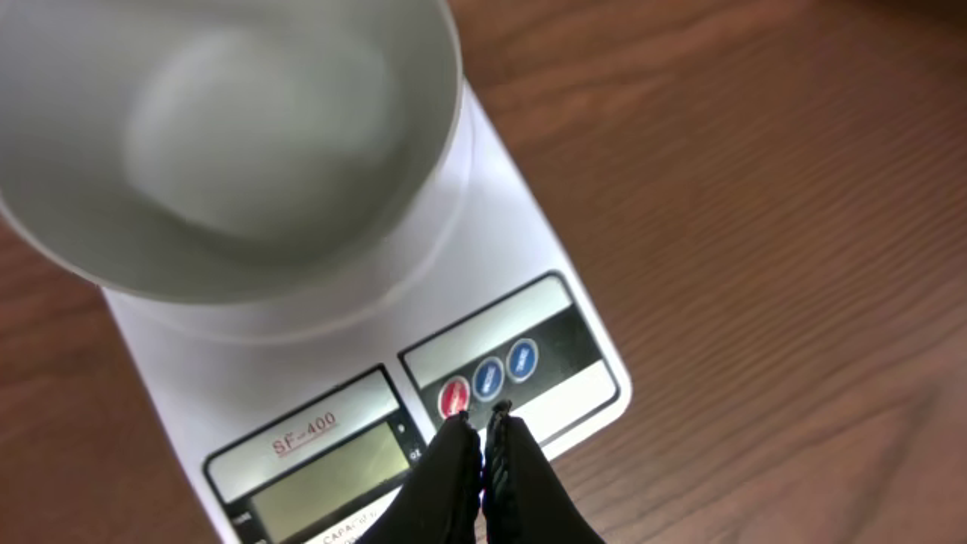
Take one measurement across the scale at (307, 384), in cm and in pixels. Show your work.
Real span ≈ 15.2 cm
Opposite edges: (178, 460), (559, 243)
Apparent span = √((559 - 178)² + (460 - 243)²) = 438 px
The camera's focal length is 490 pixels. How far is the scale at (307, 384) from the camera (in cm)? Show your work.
Distance = focal length × real span / apparent span = 490 × 15.2 / 438 = 17.0 cm
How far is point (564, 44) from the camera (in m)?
0.231
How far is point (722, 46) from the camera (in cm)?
24.1
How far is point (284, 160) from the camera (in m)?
0.165
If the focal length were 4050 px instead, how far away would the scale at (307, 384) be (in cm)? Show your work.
Distance = focal length × real span / apparent span = 4050 × 15.2 / 438 = 140.5 cm
